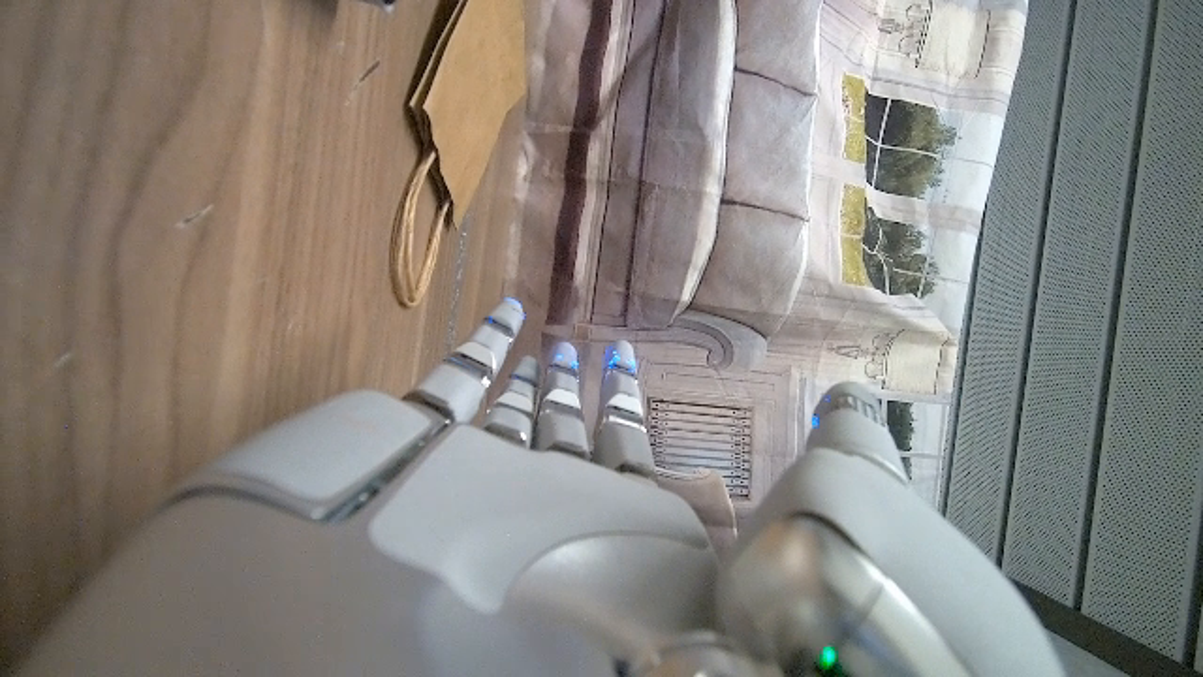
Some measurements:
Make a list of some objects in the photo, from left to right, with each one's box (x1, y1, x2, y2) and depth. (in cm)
brown paper bag: [391, 0, 526, 307], 28.7 cm
grey perforated panel: [945, 0, 1071, 557], 130.9 cm
grey perforated panel: [1004, 0, 1152, 606], 117.8 cm

